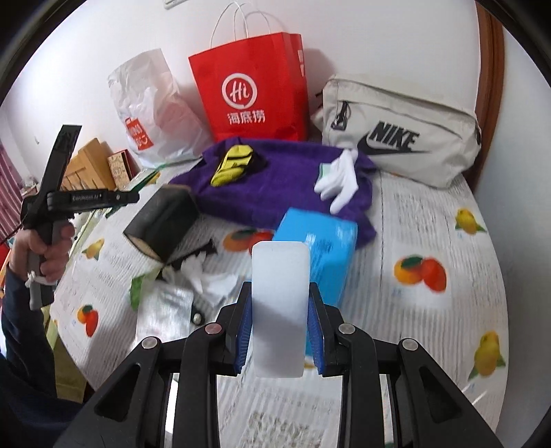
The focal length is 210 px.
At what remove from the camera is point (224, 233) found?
0.328 metres

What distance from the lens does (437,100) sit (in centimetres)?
25.6

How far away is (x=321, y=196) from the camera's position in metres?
0.331

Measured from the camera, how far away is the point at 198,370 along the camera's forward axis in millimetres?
52

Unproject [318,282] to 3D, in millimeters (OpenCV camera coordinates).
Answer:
(35, 44, 191)

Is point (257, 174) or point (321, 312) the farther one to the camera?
point (257, 174)

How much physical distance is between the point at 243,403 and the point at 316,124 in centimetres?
51.1

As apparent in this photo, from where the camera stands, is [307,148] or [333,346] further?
[307,148]

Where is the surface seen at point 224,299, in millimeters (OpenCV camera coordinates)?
(-71, 83, 255)

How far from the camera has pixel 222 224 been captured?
340 millimetres

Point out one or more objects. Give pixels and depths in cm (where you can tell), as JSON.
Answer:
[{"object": "white rectangular foam sponge block", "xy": [279, 303], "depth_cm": 10.6}, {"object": "dark rectangular box", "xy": [161, 220], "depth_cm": 28.3}, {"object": "clear plastic wrapper", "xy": [165, 314]}, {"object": "blue tissue pack", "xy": [320, 248], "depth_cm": 21.3}]

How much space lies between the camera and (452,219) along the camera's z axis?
281mm

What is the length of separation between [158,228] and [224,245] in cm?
10.5

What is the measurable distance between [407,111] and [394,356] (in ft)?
1.331

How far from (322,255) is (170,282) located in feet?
0.651

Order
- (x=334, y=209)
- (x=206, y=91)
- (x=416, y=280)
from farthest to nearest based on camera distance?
(x=206, y=91) > (x=334, y=209) > (x=416, y=280)

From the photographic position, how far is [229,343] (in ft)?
0.228

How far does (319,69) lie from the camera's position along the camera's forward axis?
1.297ft
